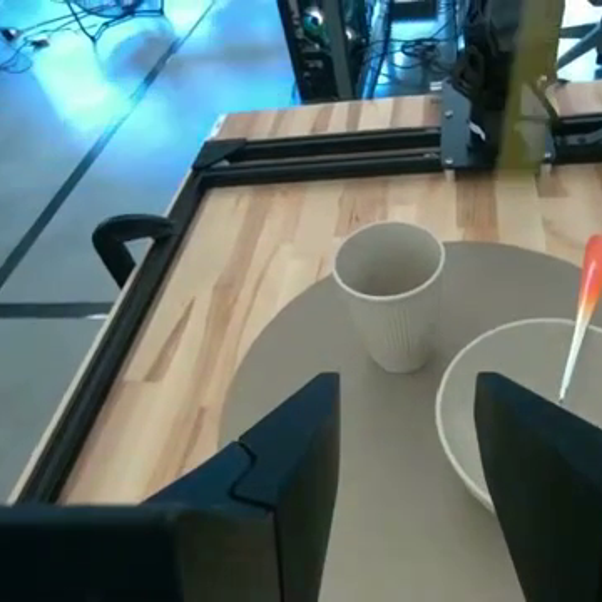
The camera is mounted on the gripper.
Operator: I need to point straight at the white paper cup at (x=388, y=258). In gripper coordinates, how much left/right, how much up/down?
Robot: The alignment correction needed for the white paper cup at (x=388, y=258) in gripper coordinates is 11 millimetres to the right and 59 millimetres down.
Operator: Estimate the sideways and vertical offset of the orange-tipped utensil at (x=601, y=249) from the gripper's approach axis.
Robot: The gripper should go 156 millimetres to the right and 36 millimetres down.
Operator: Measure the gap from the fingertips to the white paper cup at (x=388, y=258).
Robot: About 337 millimetres.
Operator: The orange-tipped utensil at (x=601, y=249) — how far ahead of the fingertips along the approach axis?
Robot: 271 millimetres more.
